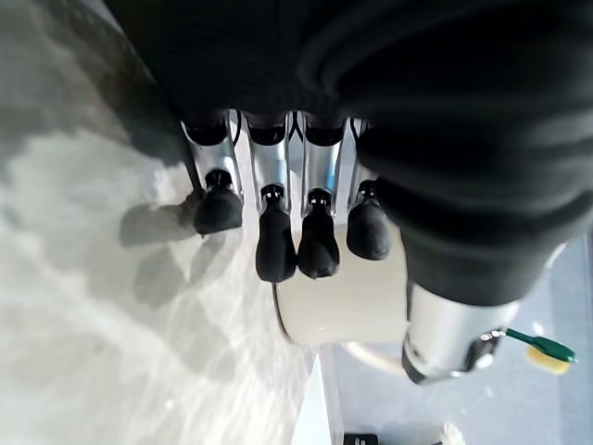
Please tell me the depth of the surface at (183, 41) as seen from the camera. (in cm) about 6.3 cm
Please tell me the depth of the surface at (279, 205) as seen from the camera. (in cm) about 13.4 cm
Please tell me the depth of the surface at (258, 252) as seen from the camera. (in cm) about 12.0 cm
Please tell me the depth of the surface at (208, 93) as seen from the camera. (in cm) about 7.8 cm
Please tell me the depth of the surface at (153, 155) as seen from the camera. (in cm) about 9.3 cm
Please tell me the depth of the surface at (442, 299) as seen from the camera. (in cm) about 8.1 cm
